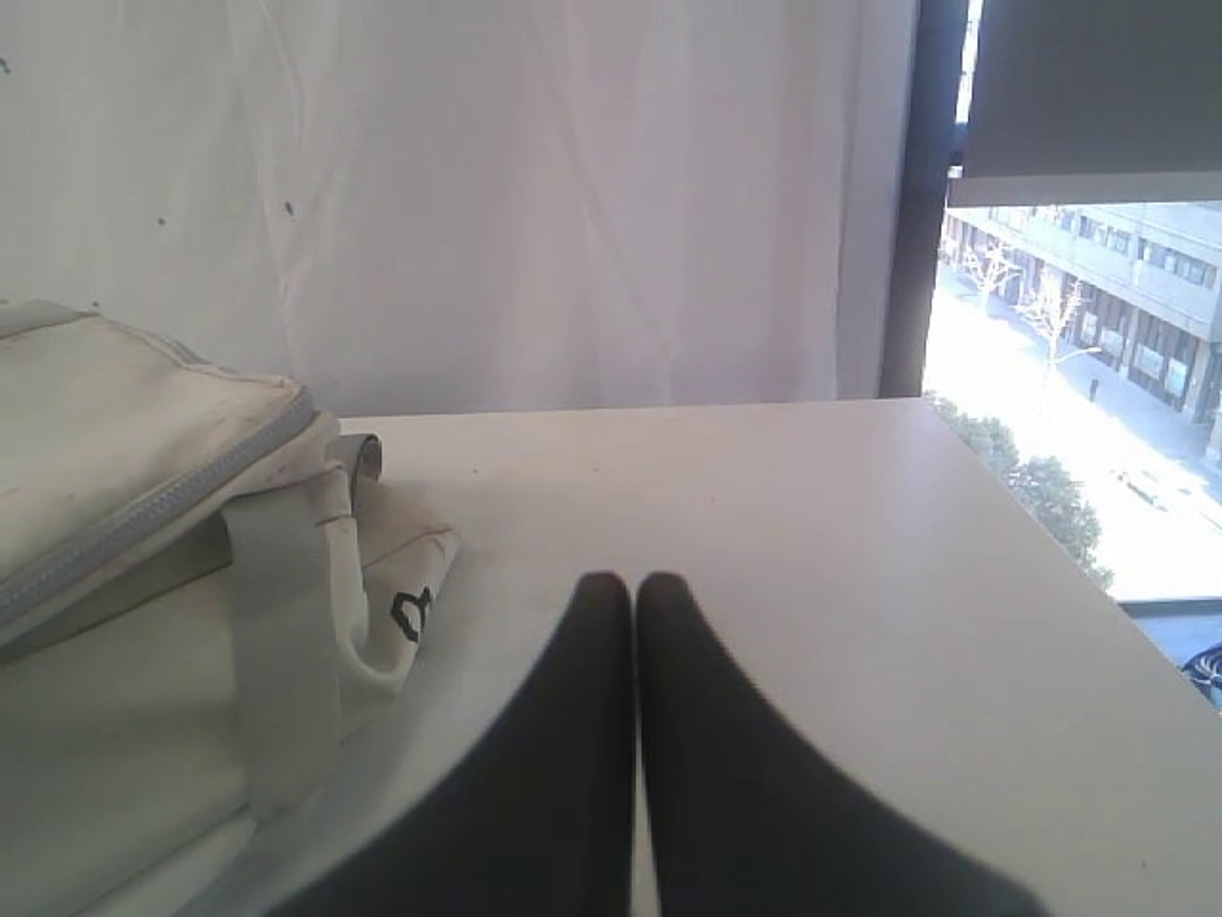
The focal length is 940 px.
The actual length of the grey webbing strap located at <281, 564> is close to 12.9 centimetres.
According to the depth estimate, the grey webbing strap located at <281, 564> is 40.2 centimetres from the camera.
